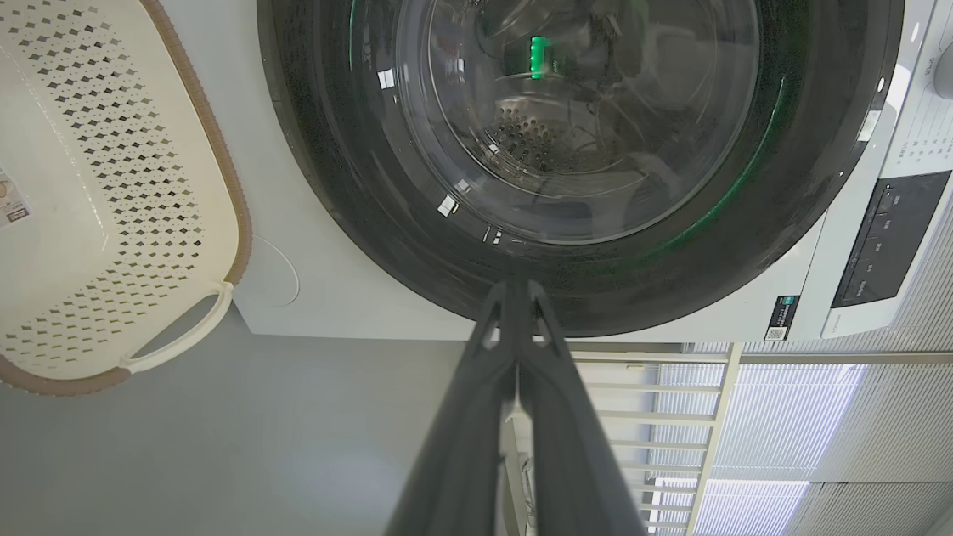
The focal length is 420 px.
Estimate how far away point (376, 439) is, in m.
0.875
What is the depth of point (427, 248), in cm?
37.3
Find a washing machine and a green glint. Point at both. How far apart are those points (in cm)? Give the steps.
Washing machine: at (598, 105), depth ≈ 35.4 cm
Green glint: at (538, 50), depth ≈ 34.1 cm
Difference across the image ≈ 6.6 cm
Depth difference = 35.4 - 34.1 = 1.3 cm
Total distance = sqrt(difference across the image^2 + depth difference^2) = sqrt(6.6^2 + 1.3^2) = 6.7 cm
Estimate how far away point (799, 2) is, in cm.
26.5
